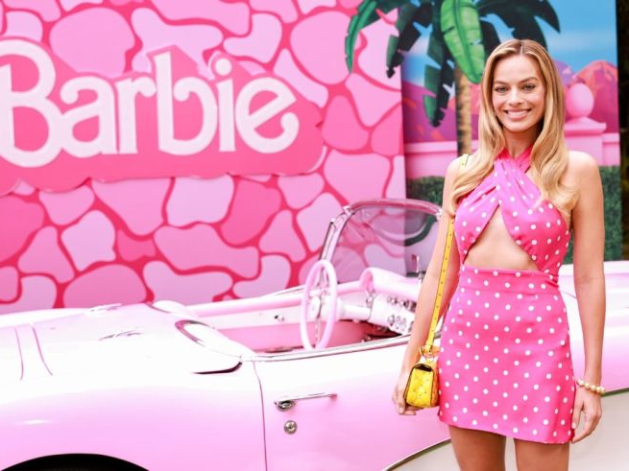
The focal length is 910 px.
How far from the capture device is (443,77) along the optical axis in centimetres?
606

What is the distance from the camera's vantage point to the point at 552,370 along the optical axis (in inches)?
84.2

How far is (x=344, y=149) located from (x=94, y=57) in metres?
1.64

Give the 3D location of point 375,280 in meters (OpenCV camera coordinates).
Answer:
(0.25, 0.18, 3.63)

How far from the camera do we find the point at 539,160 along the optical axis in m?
2.18

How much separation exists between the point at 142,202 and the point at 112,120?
0.52 m

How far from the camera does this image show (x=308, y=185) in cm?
578

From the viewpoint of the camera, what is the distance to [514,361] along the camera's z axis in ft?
7.08

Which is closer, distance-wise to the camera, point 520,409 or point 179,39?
point 520,409

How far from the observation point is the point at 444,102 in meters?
6.10

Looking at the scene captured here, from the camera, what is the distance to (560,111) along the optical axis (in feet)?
7.15

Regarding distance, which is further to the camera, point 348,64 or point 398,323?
point 348,64

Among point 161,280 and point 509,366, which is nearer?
point 509,366

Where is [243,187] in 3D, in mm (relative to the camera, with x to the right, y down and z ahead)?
(-441, -298, 5633)

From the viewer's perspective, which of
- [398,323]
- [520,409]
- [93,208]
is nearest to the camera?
[520,409]

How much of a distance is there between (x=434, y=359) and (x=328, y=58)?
3762mm

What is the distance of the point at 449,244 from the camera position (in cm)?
235

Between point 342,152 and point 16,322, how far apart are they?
2.80 metres

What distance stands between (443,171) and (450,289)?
385 centimetres

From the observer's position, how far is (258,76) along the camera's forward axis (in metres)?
5.60

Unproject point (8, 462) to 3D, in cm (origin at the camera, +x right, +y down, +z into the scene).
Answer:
(-82, 61, 243)

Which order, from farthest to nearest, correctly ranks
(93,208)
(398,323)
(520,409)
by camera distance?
(93,208), (398,323), (520,409)

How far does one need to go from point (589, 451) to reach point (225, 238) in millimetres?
3144
